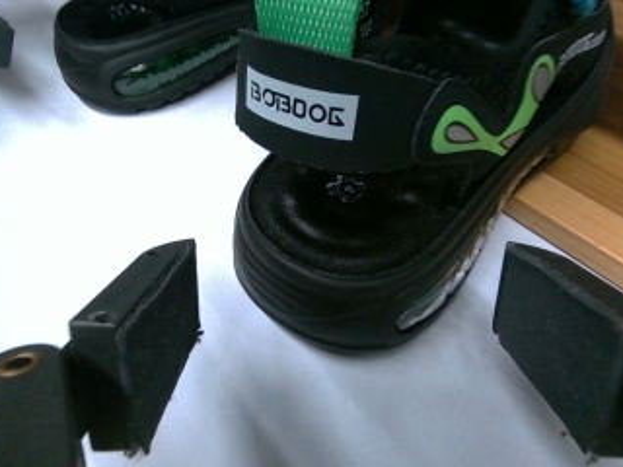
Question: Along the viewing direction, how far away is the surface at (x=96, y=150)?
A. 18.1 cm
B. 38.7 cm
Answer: A

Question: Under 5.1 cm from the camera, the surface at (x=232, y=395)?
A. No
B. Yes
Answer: A

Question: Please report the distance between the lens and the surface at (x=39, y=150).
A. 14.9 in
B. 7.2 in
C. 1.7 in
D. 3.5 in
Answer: B

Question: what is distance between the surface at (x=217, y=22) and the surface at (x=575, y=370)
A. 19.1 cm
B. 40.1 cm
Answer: A

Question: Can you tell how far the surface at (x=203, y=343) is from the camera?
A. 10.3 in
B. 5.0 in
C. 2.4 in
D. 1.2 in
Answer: B

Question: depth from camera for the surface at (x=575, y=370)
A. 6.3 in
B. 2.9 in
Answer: B

